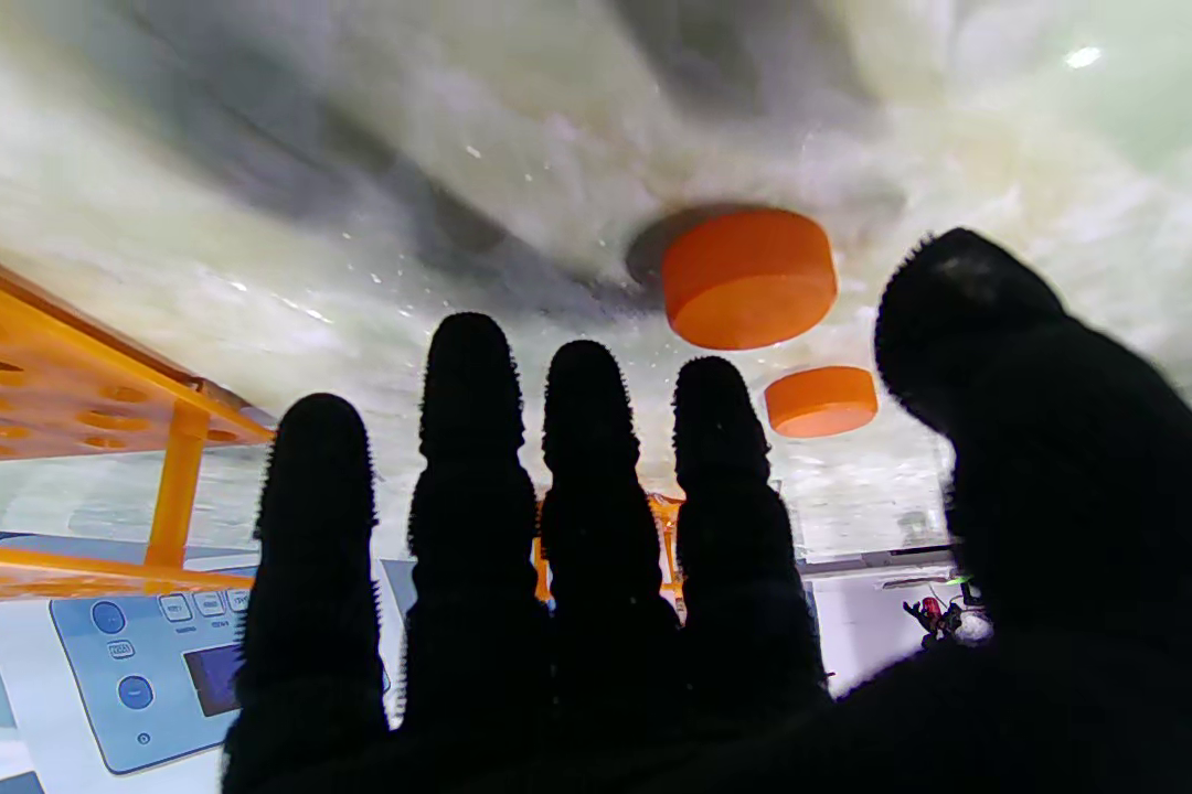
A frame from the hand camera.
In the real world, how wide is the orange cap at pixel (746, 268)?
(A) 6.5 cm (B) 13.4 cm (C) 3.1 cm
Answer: C
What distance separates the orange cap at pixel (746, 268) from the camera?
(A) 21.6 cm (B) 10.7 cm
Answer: B
